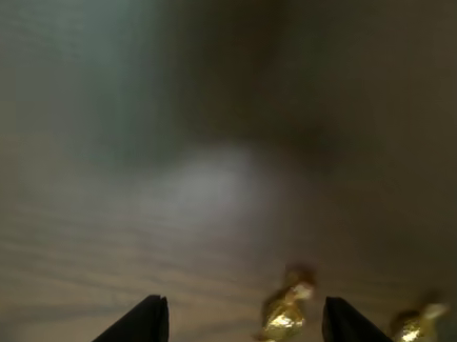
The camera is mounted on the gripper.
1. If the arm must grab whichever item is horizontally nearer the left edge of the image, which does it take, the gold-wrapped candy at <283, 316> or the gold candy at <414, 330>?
the gold-wrapped candy
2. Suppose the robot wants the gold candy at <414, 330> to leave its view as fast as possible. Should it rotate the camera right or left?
left
